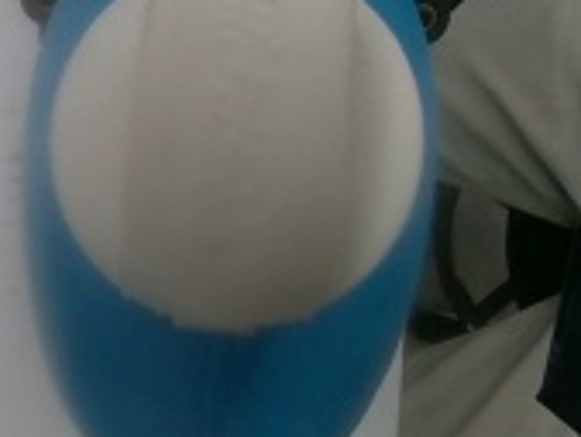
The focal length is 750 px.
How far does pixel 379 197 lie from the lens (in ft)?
0.213

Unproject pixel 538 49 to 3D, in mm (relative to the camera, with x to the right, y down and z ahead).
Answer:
(144, -101, 488)

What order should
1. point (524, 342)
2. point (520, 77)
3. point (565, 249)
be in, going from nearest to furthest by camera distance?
1. point (520, 77)
2. point (524, 342)
3. point (565, 249)

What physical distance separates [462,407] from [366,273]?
18.32 inches

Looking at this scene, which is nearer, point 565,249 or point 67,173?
point 67,173

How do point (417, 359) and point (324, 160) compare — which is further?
point (417, 359)

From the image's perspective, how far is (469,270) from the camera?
0.918 meters

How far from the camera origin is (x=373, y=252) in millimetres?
67

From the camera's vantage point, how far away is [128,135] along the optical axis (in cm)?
5.7

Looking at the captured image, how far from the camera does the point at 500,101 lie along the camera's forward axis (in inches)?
19.43

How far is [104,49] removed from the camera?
0.196ft

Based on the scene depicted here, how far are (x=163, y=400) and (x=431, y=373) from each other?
46.1 cm

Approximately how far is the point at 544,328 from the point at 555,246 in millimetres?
92

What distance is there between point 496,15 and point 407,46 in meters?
0.431

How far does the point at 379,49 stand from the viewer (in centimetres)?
6.4

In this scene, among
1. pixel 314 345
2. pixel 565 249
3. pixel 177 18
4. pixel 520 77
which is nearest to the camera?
pixel 177 18

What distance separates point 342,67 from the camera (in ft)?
0.187

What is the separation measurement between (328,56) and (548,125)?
0.469m

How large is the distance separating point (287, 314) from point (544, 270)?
1.876 feet

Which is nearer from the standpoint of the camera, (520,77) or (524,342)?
(520,77)

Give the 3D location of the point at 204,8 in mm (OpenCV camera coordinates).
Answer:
(-6, -15, 54)

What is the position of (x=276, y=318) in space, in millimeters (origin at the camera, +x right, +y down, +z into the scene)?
(-1, 9, 68)

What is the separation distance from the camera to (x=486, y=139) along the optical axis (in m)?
0.509
